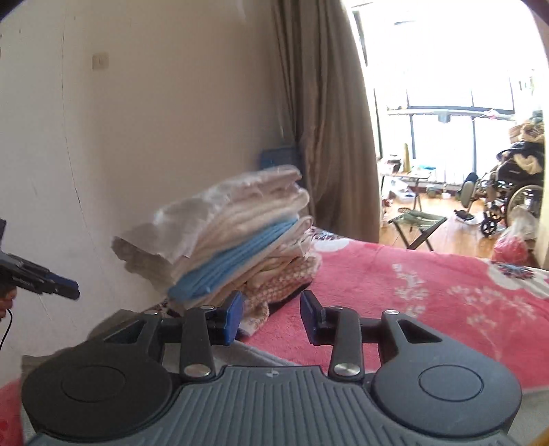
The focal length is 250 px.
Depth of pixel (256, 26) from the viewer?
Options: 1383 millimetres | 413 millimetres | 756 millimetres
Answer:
1383 millimetres
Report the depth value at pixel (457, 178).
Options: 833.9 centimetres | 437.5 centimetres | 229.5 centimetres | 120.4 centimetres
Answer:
229.5 centimetres
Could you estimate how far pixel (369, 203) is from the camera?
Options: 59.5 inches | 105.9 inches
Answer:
59.5 inches
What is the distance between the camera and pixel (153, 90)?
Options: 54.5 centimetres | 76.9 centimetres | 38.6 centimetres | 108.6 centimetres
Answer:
108.6 centimetres
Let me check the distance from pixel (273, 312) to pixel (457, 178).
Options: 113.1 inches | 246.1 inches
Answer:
113.1 inches
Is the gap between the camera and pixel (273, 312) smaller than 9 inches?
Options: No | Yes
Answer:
No
